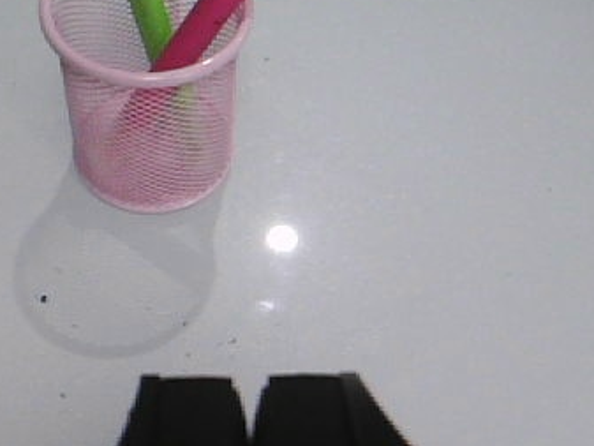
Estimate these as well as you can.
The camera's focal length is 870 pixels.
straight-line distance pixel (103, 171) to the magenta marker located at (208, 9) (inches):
3.7
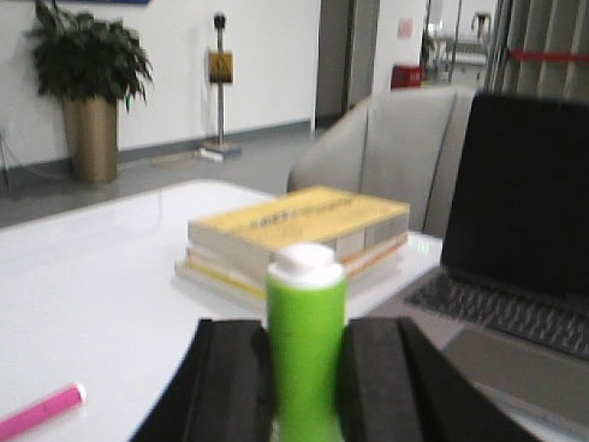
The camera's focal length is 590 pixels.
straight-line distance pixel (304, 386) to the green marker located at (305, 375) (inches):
0.1
